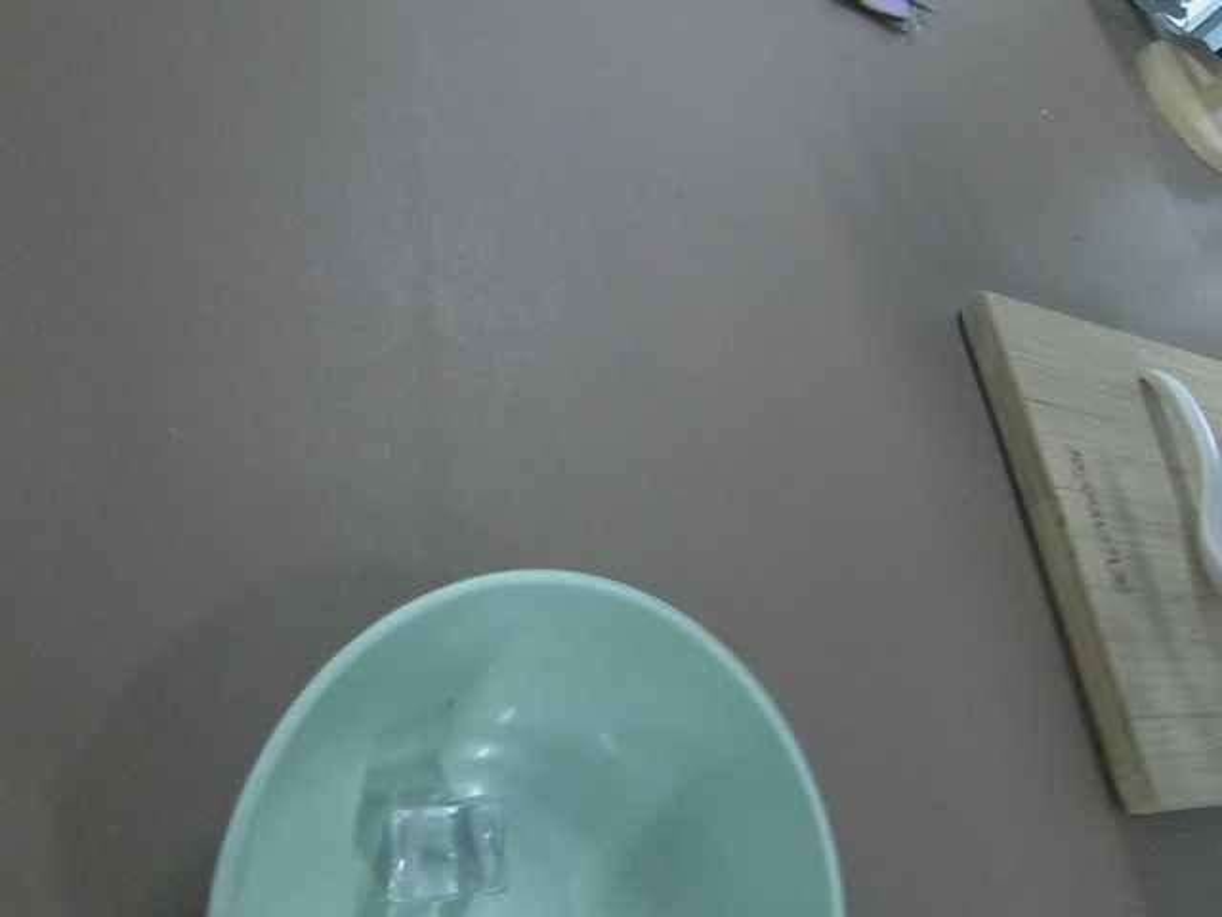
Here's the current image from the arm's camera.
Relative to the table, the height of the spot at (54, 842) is 0 mm.
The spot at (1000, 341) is 16 mm above the table.
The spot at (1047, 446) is 19 mm above the table.
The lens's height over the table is 229 mm.
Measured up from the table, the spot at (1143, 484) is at 18 mm.
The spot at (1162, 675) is 17 mm above the table.
